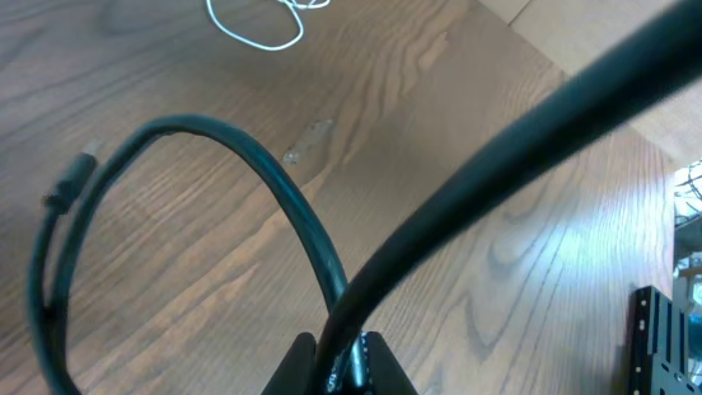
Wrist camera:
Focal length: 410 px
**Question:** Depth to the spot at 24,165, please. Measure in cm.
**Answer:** I'd say 30.1 cm.

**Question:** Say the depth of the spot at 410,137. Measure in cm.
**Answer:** 49.3 cm.

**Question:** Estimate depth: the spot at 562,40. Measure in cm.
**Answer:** Looks like 71.6 cm.

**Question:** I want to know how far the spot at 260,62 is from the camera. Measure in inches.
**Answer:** 17.8 in from the camera.

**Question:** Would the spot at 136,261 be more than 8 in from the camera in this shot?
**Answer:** Yes.

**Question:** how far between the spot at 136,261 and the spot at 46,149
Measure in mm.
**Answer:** Roughly 115 mm in a straight line.

